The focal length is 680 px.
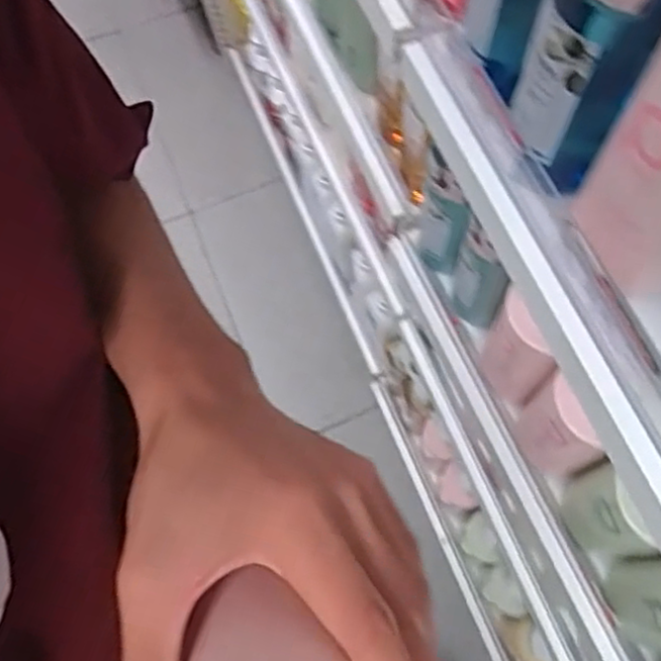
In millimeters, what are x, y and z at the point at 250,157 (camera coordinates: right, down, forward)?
(-186, -409, 1611)

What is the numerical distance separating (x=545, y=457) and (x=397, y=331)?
1.633ft

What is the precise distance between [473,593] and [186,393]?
1039 millimetres

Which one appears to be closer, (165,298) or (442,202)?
(165,298)

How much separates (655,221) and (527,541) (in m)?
0.726

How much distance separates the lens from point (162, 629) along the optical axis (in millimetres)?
246

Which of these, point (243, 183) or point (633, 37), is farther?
point (243, 183)

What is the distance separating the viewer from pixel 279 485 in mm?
239

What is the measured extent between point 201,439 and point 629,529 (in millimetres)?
385

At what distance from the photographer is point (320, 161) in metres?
1.202

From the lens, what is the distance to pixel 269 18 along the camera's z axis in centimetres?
119.7

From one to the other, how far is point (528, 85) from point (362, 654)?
0.300 metres

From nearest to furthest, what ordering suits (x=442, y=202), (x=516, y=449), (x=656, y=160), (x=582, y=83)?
(x=656, y=160), (x=582, y=83), (x=442, y=202), (x=516, y=449)

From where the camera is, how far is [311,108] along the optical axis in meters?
1.181

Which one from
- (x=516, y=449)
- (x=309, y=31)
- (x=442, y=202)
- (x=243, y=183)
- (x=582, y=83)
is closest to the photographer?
(x=582, y=83)

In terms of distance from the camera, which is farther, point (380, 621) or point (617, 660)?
point (617, 660)

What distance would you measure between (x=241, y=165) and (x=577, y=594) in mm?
1252

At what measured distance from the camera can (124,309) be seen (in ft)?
1.016

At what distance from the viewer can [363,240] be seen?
1.130 meters

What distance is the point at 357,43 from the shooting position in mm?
731

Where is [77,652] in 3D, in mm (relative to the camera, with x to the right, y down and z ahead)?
(-126, 162, 380)

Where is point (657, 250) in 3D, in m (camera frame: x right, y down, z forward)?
(0.178, -0.043, 0.352)

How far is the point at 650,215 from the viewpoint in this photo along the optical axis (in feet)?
1.061
